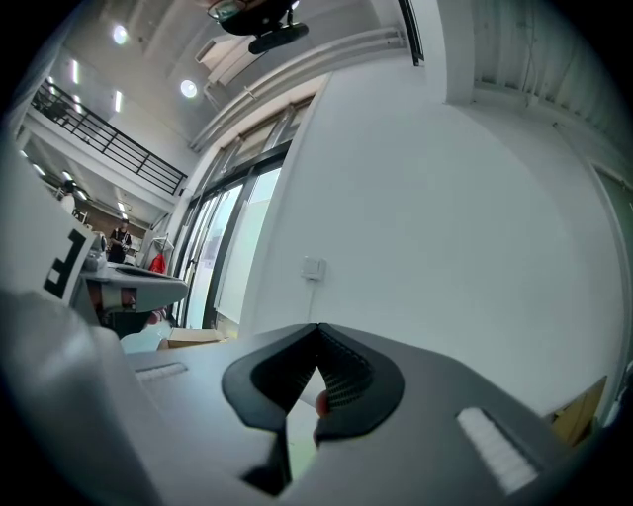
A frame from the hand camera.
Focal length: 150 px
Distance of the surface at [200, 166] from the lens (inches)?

I'd say 124.3 inches.

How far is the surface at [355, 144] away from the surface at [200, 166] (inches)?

~179.7 inches

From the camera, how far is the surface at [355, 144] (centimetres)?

I'd estimate 73.8 centimetres.

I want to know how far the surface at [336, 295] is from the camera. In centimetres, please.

Somewhere near 54.8 centimetres.

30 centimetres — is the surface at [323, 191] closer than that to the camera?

No

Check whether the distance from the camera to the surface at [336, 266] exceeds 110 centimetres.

No

